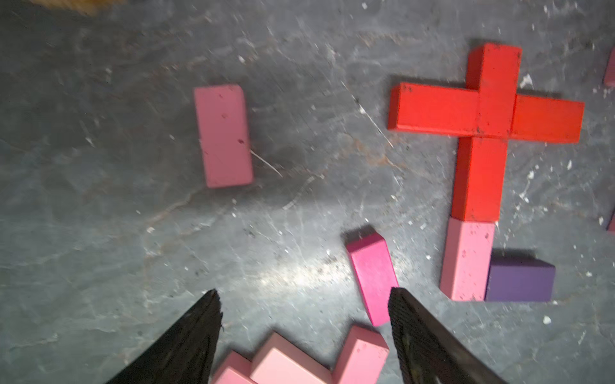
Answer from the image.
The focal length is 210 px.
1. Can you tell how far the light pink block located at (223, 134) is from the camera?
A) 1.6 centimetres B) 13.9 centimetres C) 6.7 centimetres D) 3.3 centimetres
B
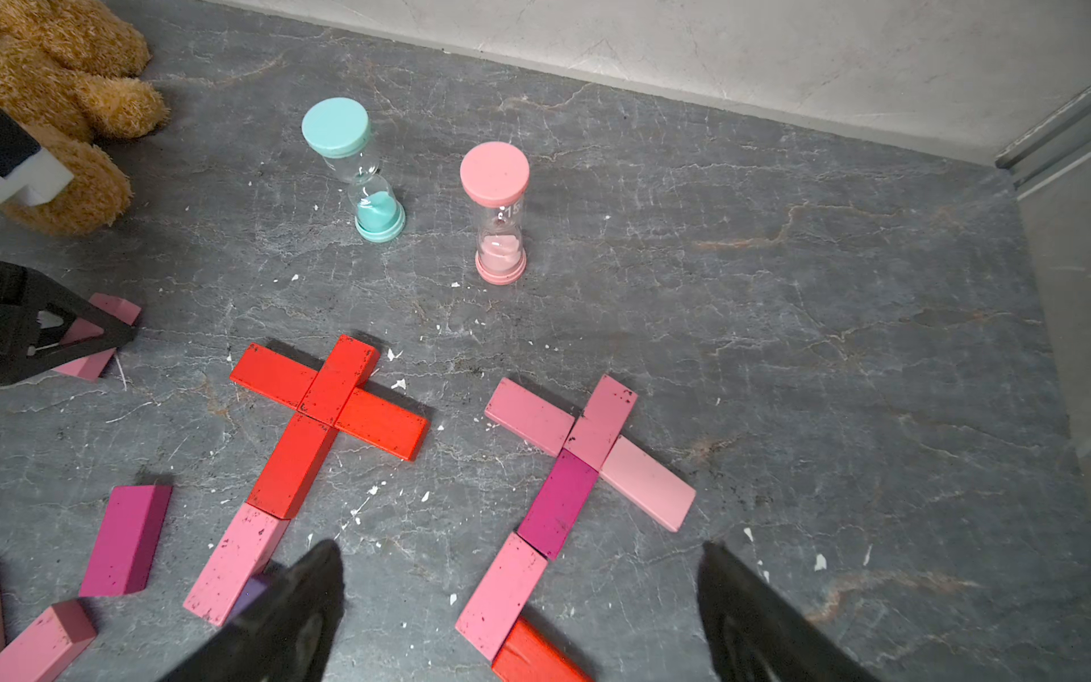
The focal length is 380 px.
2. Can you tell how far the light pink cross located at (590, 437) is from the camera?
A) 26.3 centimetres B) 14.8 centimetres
A
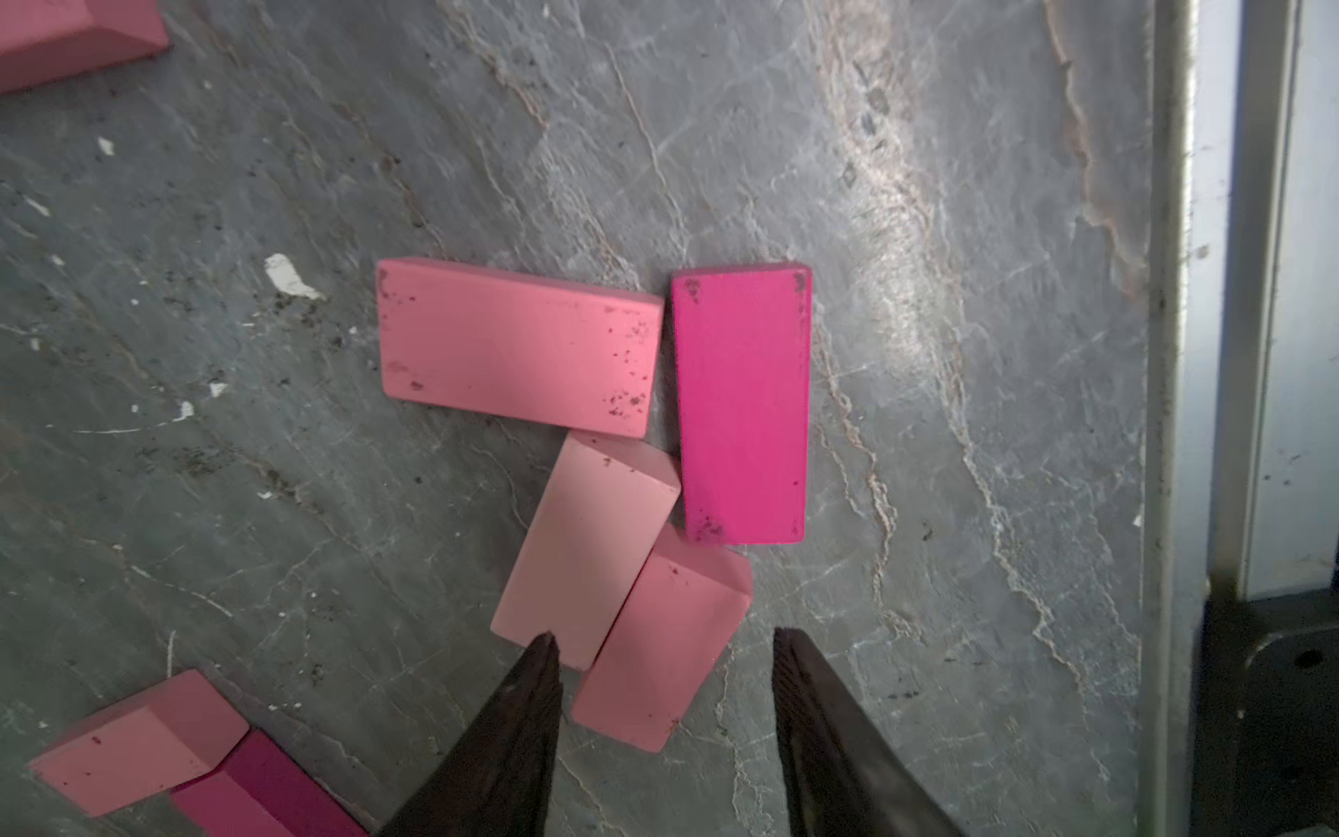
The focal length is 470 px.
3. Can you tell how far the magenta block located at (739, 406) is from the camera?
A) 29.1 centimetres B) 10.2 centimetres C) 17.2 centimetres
B
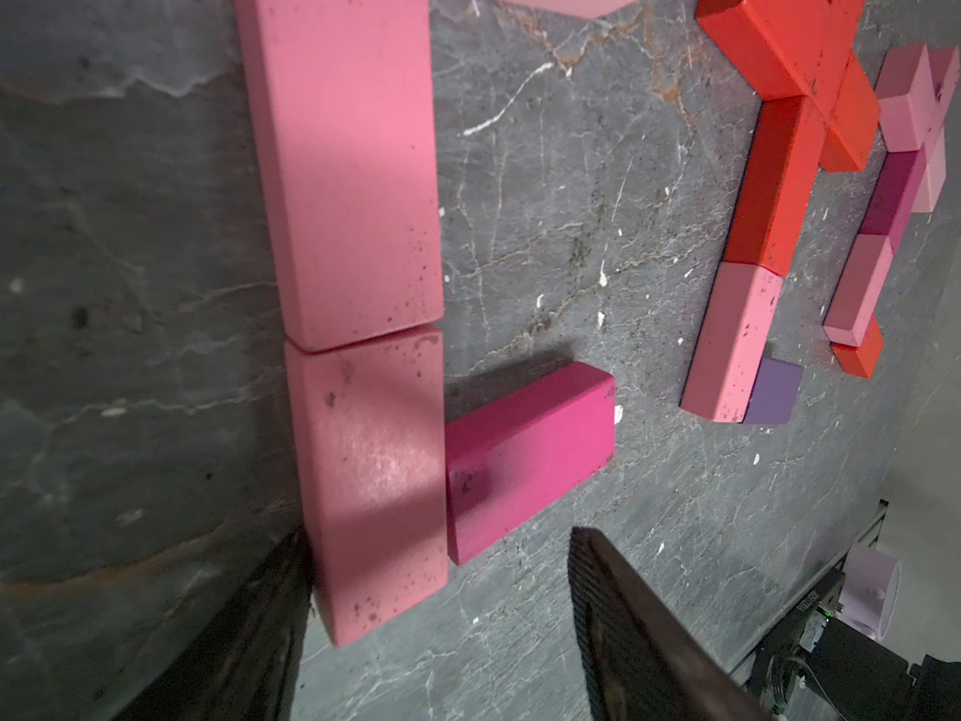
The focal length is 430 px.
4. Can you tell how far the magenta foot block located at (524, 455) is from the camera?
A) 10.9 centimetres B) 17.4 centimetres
A
